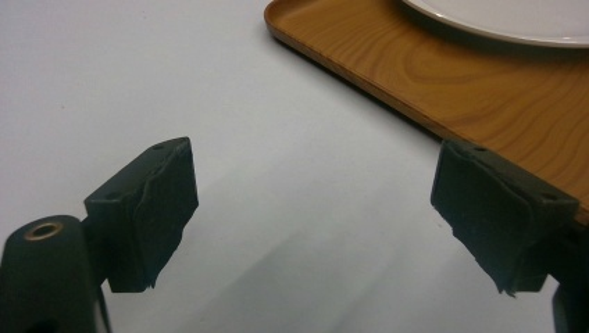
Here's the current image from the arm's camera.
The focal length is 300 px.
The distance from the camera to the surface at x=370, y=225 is 13 cm.
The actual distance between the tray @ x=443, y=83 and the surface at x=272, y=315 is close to 17 cm.
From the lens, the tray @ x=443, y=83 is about 19 cm away.
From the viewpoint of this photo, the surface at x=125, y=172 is 8 cm away.
